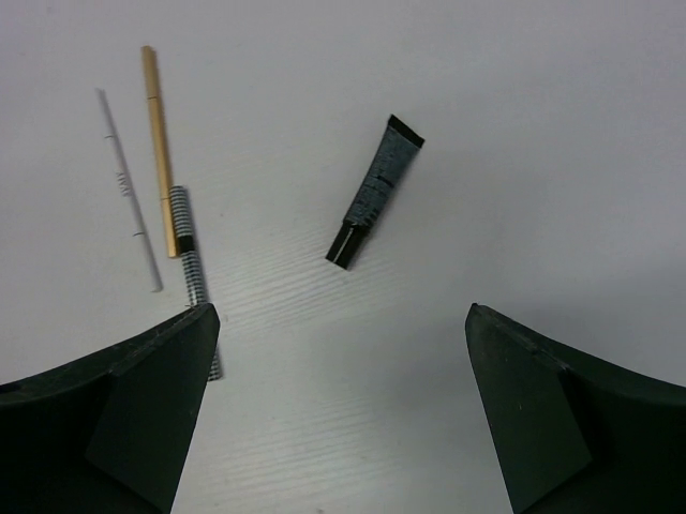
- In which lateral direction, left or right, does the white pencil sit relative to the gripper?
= left
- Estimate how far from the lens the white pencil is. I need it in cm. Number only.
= 28.5
